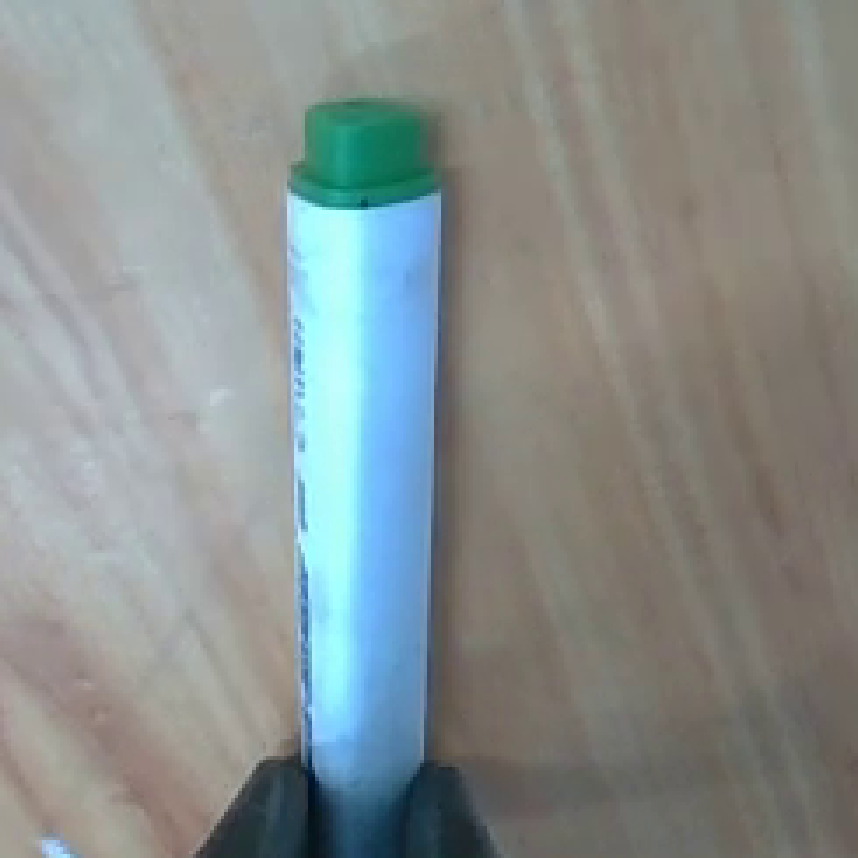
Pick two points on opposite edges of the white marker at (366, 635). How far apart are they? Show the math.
Actual span ≈ 1.3 cm
Edges: (299, 635), (429, 635)
Apparent span = 429 - 299 = 130 px
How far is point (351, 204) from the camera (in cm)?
11.3
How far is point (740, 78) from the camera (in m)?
0.114
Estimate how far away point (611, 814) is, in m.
0.152
